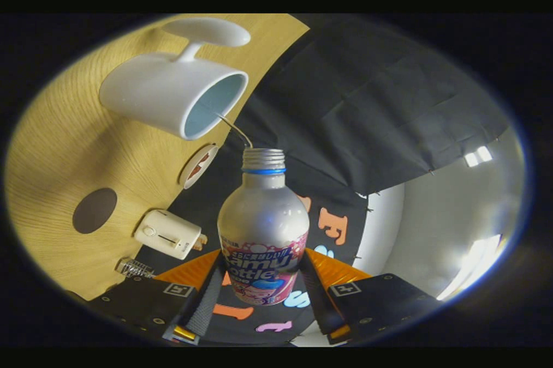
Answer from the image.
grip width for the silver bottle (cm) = 5.8
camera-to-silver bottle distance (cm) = 9.9
